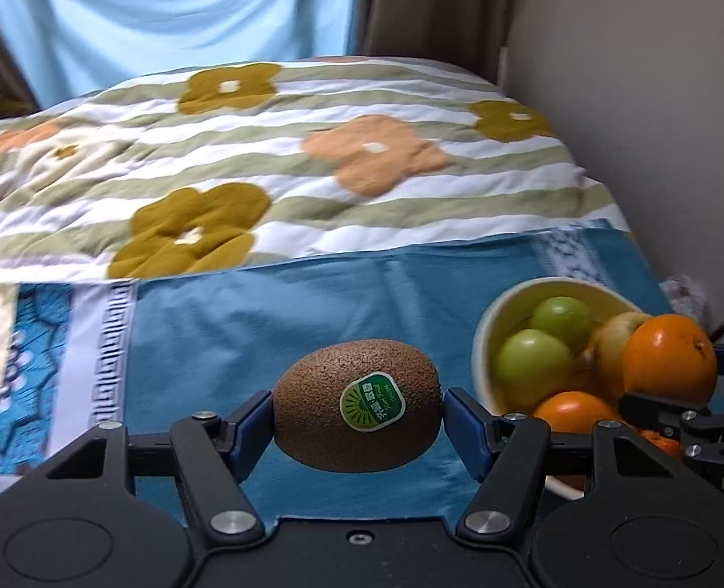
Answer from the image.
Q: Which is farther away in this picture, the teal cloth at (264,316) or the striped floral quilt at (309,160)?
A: the striped floral quilt
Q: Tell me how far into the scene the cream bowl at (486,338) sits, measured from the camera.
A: about 12.2 in
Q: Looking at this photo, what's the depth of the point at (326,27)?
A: about 53.2 in
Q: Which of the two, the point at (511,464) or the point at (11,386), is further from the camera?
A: the point at (11,386)
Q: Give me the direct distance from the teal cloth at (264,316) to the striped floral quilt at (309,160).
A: about 21.4 in
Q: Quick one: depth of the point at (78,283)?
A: about 13.7 in
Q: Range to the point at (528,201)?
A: about 30.8 in
